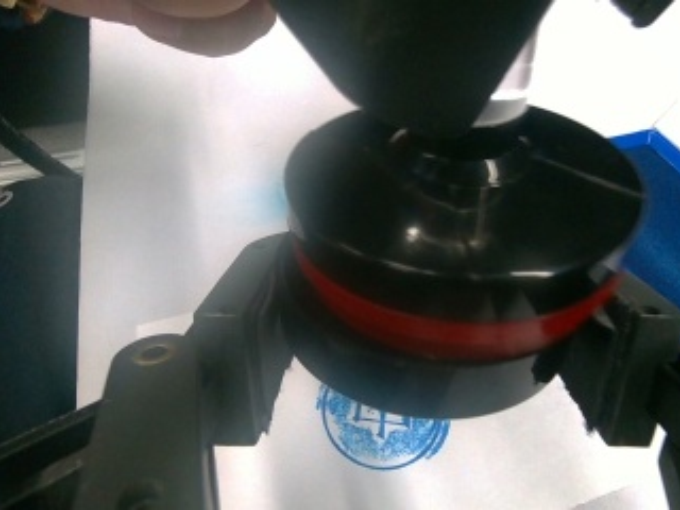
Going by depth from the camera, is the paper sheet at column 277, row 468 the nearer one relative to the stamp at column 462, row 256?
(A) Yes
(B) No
B
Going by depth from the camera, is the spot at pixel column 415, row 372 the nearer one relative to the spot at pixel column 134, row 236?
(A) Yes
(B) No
A
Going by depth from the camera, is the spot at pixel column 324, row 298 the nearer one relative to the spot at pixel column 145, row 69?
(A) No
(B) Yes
B
